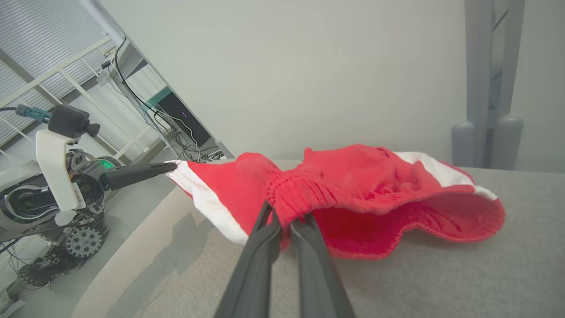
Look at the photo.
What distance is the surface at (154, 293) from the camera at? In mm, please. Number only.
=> 327
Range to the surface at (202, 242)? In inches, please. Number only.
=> 14.0
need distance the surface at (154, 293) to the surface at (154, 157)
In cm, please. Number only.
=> 217.6
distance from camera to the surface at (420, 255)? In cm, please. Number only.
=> 19.4
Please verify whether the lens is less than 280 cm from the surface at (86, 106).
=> Yes
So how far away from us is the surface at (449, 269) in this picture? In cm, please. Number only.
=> 17.6
